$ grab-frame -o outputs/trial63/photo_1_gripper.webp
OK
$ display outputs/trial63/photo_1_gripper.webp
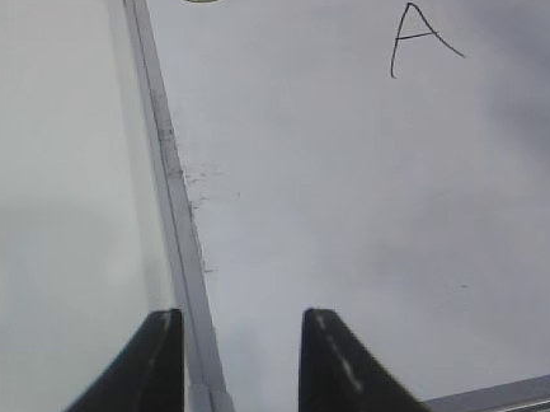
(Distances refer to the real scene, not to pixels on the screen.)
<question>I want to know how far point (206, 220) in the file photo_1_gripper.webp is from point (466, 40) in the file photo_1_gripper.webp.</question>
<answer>26.1 cm</answer>
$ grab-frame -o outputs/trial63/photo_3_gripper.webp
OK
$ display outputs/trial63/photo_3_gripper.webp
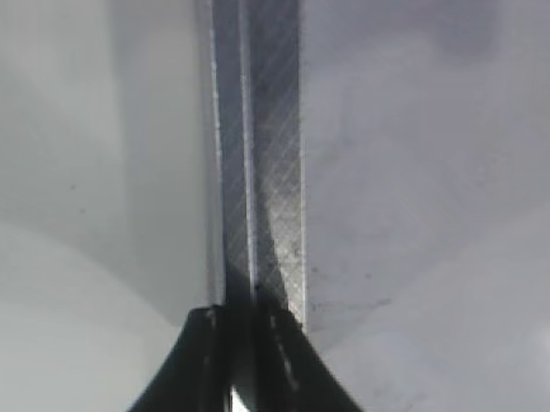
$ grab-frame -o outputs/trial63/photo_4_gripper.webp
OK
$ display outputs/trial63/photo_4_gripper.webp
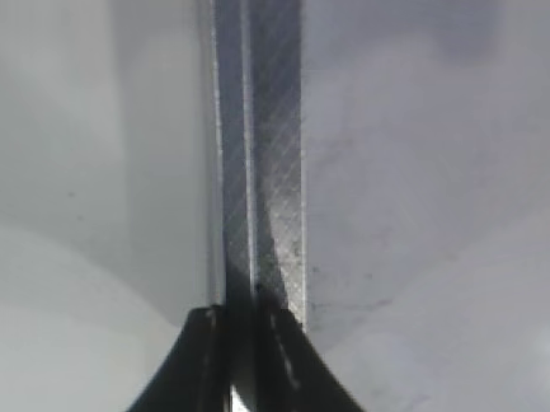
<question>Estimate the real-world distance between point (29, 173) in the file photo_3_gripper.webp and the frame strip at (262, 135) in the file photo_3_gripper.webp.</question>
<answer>4.2 cm</answer>
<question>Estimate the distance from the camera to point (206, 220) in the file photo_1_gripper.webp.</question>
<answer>37.4 cm</answer>
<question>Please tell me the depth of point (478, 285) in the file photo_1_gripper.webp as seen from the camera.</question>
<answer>35.7 cm</answer>
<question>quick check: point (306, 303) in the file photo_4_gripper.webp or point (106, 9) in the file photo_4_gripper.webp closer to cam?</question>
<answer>point (106, 9) in the file photo_4_gripper.webp</answer>
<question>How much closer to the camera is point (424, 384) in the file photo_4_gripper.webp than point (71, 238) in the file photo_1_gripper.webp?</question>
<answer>23.0 cm</answer>
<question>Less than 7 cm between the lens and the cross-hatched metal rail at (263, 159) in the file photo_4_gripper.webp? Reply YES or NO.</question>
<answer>NO</answer>
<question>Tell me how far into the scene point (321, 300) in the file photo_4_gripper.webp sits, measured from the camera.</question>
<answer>12.7 cm</answer>
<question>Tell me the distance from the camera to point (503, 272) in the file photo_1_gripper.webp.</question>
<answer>36.3 cm</answer>
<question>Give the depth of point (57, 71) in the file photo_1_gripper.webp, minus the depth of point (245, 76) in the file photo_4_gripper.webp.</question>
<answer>34.4 cm</answer>
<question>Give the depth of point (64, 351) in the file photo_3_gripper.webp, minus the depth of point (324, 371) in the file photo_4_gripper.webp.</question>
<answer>2.6 cm</answer>
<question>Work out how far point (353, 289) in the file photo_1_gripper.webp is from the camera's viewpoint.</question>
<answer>35.1 cm</answer>
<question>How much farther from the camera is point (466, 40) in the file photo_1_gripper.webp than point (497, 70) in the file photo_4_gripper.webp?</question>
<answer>37.3 cm</answer>
